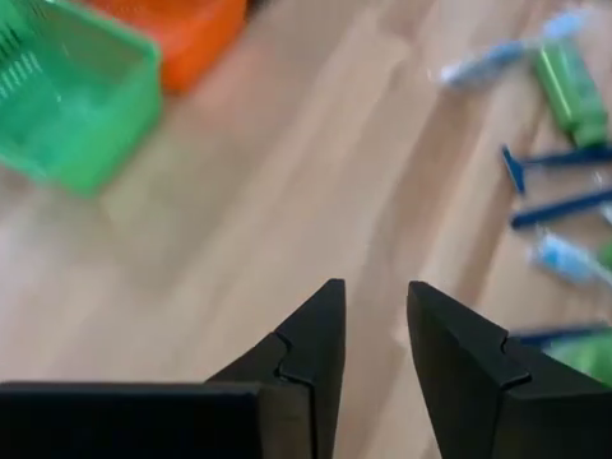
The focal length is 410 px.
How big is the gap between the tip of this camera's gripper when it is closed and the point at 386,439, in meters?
0.172

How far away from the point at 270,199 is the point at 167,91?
0.413ft

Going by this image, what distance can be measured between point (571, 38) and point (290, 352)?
45.1cm

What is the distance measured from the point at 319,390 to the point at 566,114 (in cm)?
35.1

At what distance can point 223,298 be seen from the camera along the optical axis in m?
0.273

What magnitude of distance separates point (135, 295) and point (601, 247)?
1.088 feet

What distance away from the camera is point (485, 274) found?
11.14 inches

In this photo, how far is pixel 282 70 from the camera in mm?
349

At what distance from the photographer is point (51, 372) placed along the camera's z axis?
0.833ft

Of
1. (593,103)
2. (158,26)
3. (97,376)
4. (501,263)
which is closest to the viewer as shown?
(97,376)

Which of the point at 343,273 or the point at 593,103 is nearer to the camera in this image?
the point at 343,273

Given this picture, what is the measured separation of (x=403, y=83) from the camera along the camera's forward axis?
34.8 cm

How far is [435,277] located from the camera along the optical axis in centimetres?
28.1

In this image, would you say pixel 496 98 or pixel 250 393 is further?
pixel 496 98

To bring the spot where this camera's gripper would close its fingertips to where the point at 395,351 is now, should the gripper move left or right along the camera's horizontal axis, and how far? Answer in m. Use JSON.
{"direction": "right", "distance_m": 0.039}

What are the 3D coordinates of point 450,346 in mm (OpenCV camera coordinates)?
(26, 21, 72)

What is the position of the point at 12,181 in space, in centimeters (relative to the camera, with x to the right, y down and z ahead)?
(-20.3, -3.3, 30.2)

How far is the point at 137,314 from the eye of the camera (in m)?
0.269

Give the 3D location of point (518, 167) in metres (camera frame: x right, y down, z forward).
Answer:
(0.166, -0.048, 0.310)

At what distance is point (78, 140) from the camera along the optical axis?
0.840 feet

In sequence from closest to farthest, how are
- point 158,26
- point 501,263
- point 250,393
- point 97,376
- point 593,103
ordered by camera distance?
point 250,393
point 97,376
point 501,263
point 593,103
point 158,26

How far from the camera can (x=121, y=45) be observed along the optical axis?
11.50 inches

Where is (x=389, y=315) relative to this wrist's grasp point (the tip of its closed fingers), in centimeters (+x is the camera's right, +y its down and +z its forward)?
(3.7, 3.7, 16.2)

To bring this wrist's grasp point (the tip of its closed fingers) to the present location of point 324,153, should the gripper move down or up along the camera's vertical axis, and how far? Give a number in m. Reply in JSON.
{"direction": "up", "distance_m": 0.078}

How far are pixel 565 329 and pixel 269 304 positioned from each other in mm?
200

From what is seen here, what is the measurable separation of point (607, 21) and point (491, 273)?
0.312m

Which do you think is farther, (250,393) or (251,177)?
(251,177)
